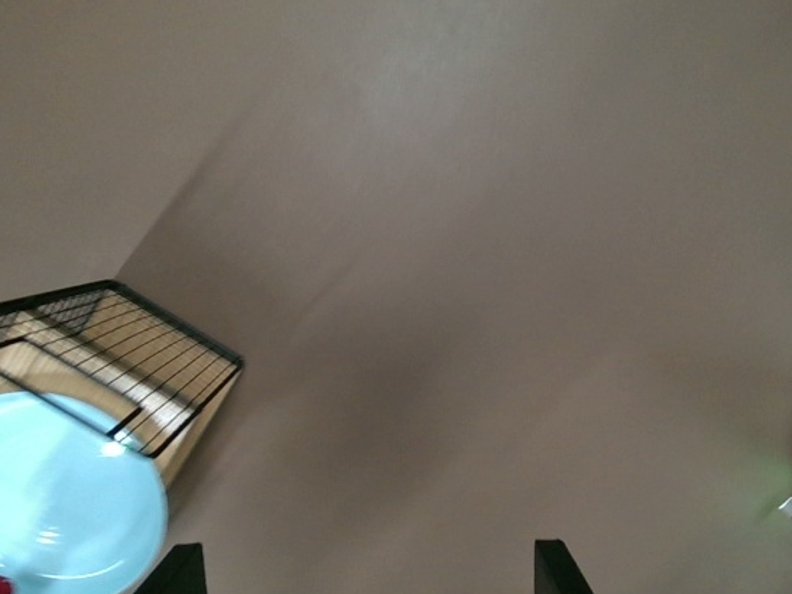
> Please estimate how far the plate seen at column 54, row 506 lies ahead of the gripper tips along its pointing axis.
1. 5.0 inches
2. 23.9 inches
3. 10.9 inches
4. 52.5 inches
3.
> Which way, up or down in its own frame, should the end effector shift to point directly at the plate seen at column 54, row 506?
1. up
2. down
2.
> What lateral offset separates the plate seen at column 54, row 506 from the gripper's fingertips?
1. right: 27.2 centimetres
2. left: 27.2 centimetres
2.
